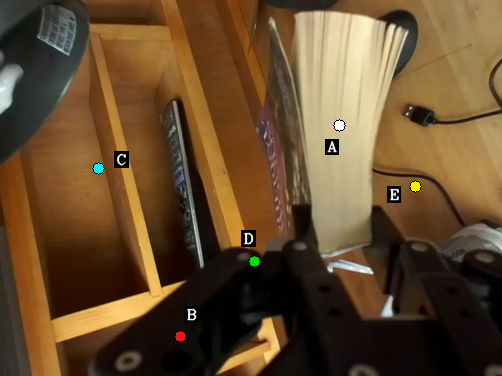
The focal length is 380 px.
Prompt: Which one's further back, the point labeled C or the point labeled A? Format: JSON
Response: {"result": "point labeled C"}

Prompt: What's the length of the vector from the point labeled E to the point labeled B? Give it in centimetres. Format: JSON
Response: {"result_cm": 33.4}

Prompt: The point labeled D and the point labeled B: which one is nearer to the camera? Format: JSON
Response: {"result": "point labeled B"}

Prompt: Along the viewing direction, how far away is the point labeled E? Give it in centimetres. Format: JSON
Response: {"result_cm": 36.9}

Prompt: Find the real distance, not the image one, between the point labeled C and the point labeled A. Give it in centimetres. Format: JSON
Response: {"result_cm": 42.3}

